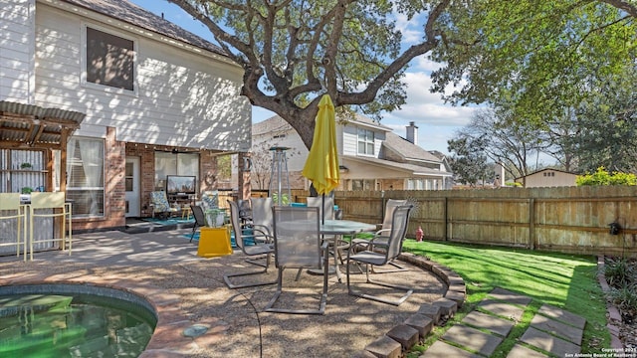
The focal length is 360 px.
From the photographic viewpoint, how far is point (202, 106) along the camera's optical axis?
42.0 ft

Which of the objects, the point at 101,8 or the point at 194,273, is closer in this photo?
the point at 194,273

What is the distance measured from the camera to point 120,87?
1066 cm

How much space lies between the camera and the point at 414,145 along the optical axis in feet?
92.7

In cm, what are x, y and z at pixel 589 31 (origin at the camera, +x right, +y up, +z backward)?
(646, 352, -862)

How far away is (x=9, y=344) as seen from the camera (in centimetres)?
372

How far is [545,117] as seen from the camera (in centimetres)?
985

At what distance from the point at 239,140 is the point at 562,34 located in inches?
418

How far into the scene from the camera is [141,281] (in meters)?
5.13

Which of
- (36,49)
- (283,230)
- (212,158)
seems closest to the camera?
(283,230)

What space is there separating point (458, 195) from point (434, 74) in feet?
15.4

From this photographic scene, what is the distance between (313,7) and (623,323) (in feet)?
40.7

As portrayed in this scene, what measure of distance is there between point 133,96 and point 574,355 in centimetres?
1172

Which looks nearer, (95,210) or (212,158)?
(95,210)

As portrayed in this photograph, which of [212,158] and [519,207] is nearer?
[519,207]

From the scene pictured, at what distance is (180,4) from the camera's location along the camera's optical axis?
430 inches

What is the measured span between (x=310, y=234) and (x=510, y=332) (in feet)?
7.50

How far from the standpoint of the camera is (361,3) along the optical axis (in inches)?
489

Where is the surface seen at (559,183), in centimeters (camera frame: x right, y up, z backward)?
(1483, -28, -2222)

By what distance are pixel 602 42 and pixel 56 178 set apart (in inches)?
566

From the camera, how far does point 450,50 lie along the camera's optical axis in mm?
11719

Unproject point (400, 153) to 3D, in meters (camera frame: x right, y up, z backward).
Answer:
(5.30, 1.64, -23.33)

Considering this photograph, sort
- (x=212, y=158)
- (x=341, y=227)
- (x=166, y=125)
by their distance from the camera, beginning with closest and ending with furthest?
(x=341, y=227) → (x=166, y=125) → (x=212, y=158)
